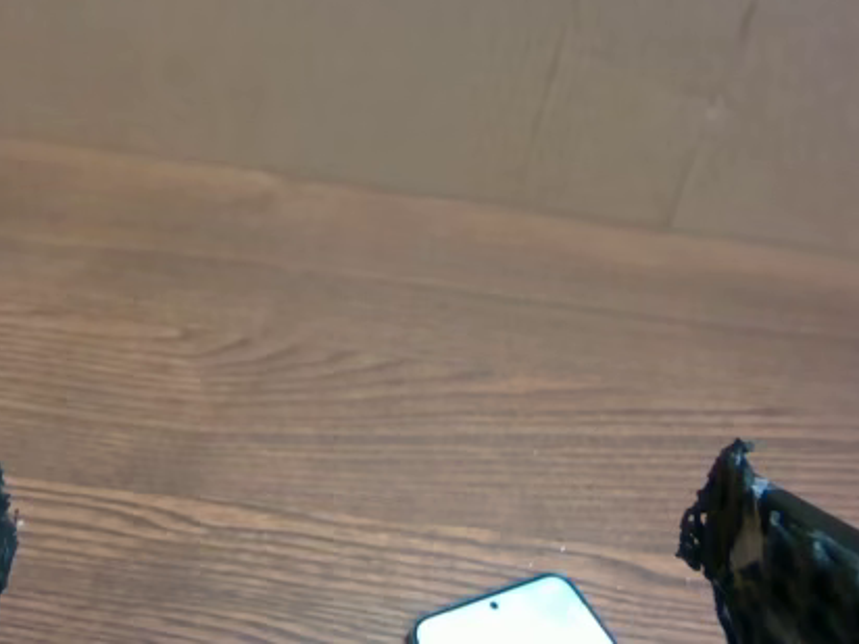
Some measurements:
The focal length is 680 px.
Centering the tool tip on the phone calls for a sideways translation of 7.6 cm right.
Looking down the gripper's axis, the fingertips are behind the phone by 10.6 cm.
